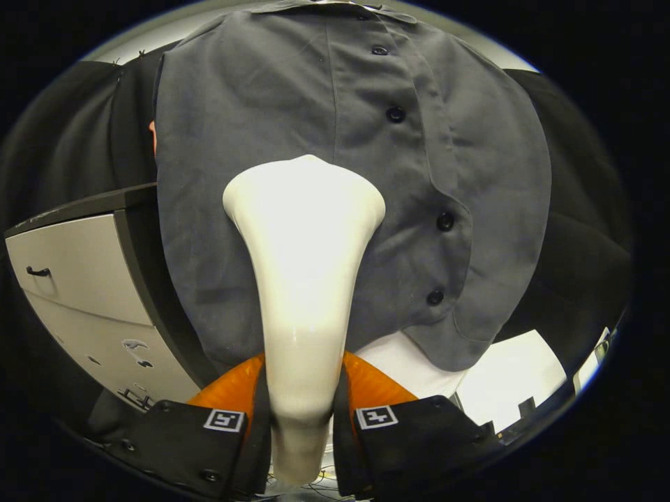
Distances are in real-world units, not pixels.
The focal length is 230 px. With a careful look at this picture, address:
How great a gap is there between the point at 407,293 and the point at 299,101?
0.726 feet

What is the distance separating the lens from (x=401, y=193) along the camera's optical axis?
175 millimetres

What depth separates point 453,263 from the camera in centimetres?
19.2

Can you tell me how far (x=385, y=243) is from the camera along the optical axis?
0.614ft

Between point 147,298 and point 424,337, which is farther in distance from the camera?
point 424,337

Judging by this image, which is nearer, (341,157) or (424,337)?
(341,157)

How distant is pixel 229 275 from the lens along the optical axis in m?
0.164

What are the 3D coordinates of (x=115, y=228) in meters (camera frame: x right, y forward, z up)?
(-0.186, 0.121, 0.024)

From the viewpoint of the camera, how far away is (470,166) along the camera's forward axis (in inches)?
6.99

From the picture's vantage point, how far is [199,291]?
0.516ft

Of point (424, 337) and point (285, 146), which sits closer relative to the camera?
point (285, 146)

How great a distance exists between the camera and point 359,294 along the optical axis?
19.2 centimetres

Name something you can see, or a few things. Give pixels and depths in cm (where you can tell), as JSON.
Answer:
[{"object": "grey cabinet", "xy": [79, 279]}, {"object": "white garment steamer", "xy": [303, 279]}, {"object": "grey button-up shirt", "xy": [269, 111], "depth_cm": 15.1}, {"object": "button placket", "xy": [407, 166], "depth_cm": 17.0}]

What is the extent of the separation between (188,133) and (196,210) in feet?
0.271

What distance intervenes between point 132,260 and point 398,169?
9.94 inches

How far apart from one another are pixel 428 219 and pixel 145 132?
1145 millimetres

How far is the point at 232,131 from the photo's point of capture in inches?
5.84

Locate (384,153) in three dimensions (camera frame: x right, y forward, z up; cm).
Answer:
(4.5, 16.9, 9.3)
